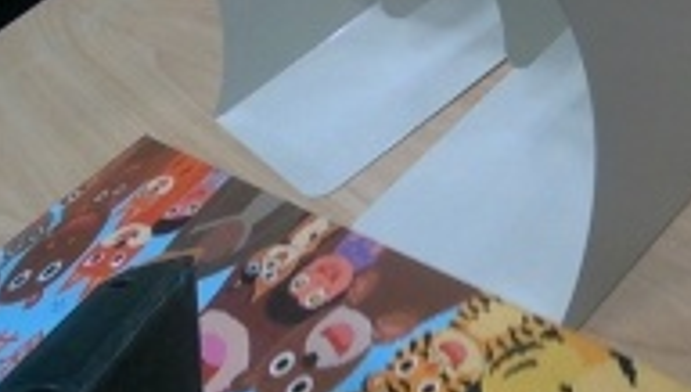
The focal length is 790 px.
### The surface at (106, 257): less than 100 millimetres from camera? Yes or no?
no

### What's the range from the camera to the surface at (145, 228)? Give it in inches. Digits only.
10.4

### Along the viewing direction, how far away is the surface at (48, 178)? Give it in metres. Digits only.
0.351

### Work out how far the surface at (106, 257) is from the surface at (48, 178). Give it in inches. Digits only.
4.1

